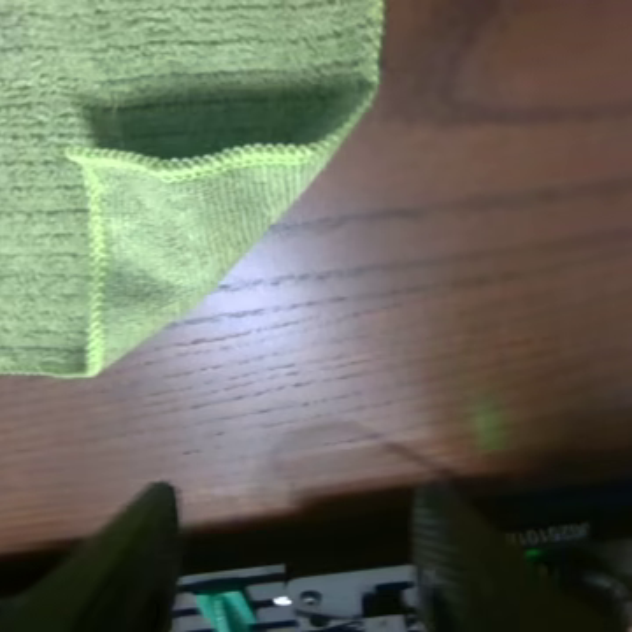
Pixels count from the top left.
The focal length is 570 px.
### Check the distance from my fingertips to the cloth seen at x=23, y=160.
~12.7 cm

